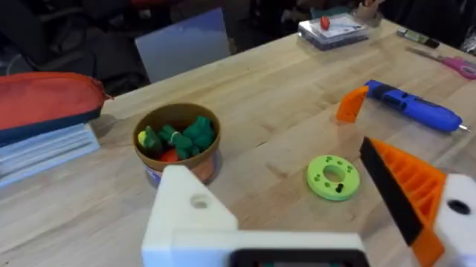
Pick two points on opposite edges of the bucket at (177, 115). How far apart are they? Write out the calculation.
True size ≈ 13.2 cm
Edges: (133, 143), (219, 143)
Size in the image = 219 - 133 = 86 px
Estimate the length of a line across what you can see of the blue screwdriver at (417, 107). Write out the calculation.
True size ≈ 4.5 cm
Edges: (413, 118), (421, 98)
Size in the image = √((421 - 413)² + (118 - 98)²) = 22 px
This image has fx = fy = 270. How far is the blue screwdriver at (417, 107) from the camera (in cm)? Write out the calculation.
Distance = focal length · true size / size in the image = 270 · 4.5 / 22 = 55.2 cm
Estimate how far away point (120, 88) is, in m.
1.542
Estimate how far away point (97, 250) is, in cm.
39.6
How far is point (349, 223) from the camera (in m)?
0.429
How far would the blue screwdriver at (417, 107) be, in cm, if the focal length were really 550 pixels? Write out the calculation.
Distance = focal length · true size / size in the image = 550 · 4.5 / 22 = 112.5 cm
